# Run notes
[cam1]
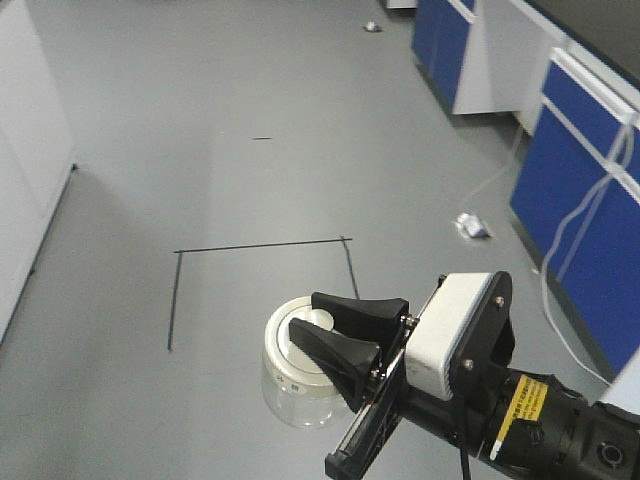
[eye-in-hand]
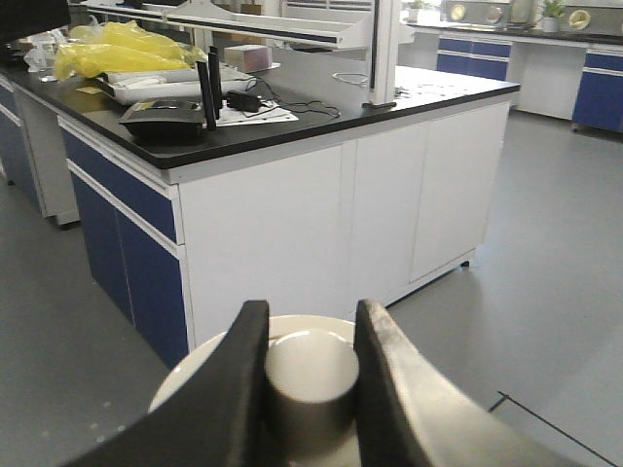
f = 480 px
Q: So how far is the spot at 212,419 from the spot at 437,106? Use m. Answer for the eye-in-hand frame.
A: Best guess: 1.56m.
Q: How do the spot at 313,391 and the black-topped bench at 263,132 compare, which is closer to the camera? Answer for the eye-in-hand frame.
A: I'd say the spot at 313,391.
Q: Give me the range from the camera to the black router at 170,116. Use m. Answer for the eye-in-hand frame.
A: Roughly 1.14m from the viewpoint.
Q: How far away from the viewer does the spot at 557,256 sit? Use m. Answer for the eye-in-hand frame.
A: Depth: 2.21m.
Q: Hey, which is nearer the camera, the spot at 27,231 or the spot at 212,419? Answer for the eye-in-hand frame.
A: I'd say the spot at 212,419.
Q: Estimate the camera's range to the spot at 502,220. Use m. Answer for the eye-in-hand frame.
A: Its depth is about 2.54m.
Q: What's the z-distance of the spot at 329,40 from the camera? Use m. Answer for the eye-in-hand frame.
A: Close to 1.31m.
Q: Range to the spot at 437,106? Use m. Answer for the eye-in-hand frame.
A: Approximately 1.53m.
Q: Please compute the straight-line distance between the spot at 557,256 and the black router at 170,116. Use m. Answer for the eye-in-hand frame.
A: Just about 1.85m.
